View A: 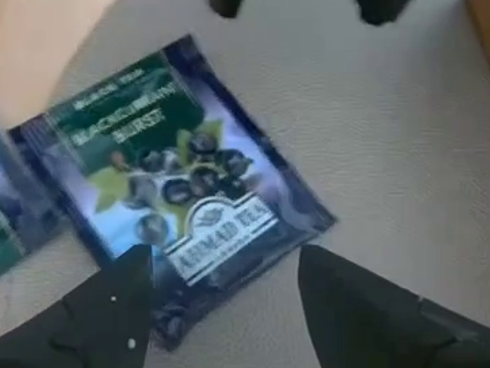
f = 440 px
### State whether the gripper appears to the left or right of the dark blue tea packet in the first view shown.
right

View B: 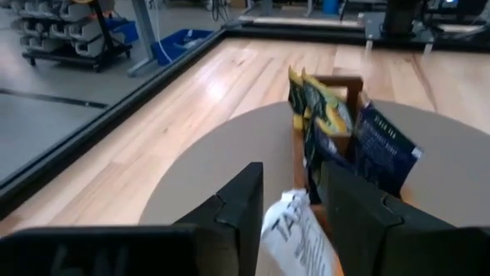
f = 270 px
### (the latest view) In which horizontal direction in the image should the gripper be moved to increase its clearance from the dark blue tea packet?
left

